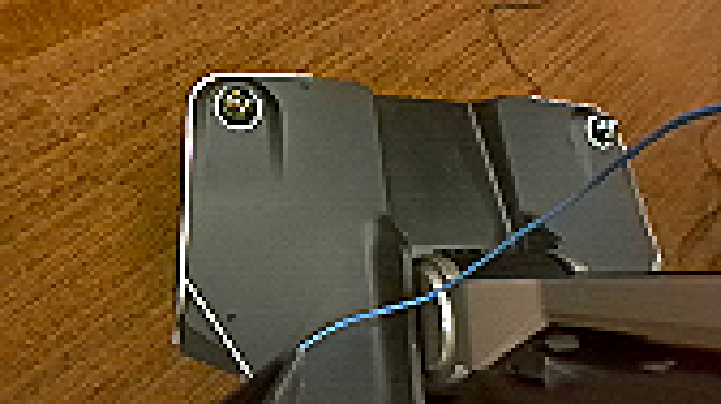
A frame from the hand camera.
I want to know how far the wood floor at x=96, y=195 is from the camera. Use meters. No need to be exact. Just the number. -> 0.66
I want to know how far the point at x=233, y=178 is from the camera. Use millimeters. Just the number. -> 418
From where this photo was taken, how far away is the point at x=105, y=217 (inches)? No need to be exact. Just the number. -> 26
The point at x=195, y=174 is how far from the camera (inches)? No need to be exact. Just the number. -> 16
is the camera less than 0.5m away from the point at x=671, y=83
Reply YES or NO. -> NO
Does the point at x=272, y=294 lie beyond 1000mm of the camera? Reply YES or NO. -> NO
